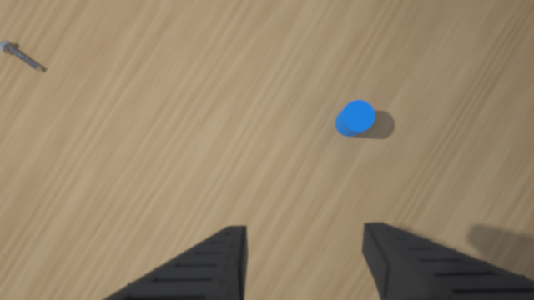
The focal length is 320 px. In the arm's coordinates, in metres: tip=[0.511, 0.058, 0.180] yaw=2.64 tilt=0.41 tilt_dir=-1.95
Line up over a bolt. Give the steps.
Bolt: at (11, 49)
Spot straight below the gripper: (295, 199)
Error right in the picture: about -0.207 m
Error up in the picture: about 0.116 m
Picture right, in the arm's axes = (cos(yaw), sin(yaw)) = (cos(2.64), sin(2.64)) = (-0.877, 0.481)
Picture up, in the arm's axes = (-sin(yaw), cos(yaw)) = (-0.481, -0.877)
Move = error right * picture right + error up * picture up = -0.207 * (-0.877, 0.481) + 0.116 * (-0.481, -0.877) = (0.126, -0.201) m
Target = tip + move = (0.511, 0.058) + (0.126, -0.201) = (0.637, -0.143) m
Distance to move = sqrt(0.126^2 + (-0.201)^2) = 0.237 m
Already lined up (within 0.02 m)? 0.237 >= 0.02, so no
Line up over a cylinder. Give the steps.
Cylinder: at (355, 118)
Spot straight below the gripper: (295, 199)
Error right in the picture: about 0.037 m
Error up in the picture: about 0.051 m
Picture right, in the arm's axes = (cos(yaw), sin(yaw)) = (cos(2.64), sin(2.64)) = (-0.877, 0.481)
Picture up, in the arm's axes = (-sin(yaw), cos(yaw)) = (-0.481, -0.877)
Move = error right * picture right + error up * picture up = 0.037 * (-0.877, 0.481) + 0.051 * (-0.481, -0.877) = (-0.057, -0.027) m
Target = tip + move = (0.511, 0.058) + (-0.057, -0.027) = (0.454, 0.031) m
Distance to move = sqrt((-0.057)^2 + (-0.027)^2) = 0.063 m
Already lined up (within 0.02 m)? 0.063 >= 0.02, so no
